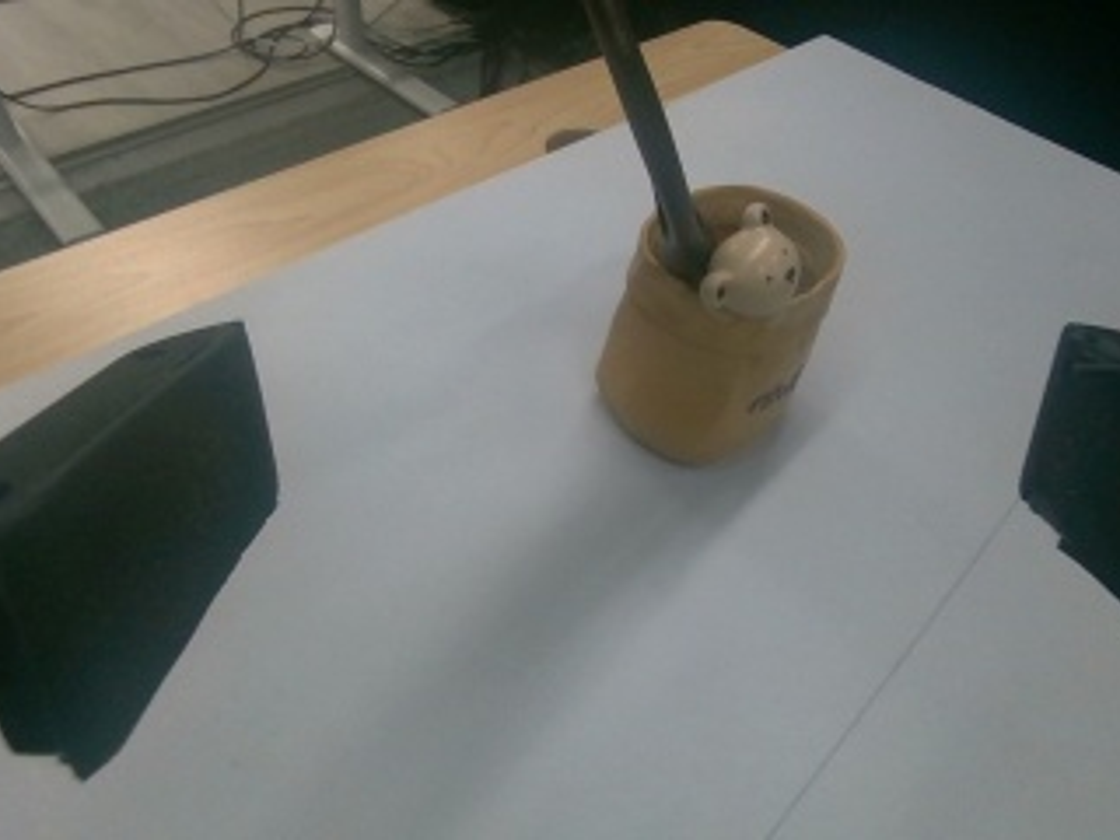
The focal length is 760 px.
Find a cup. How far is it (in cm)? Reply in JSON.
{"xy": [698, 365], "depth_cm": 26.1}
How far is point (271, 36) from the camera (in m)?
1.81
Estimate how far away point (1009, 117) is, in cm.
62.8
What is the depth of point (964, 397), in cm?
34.2
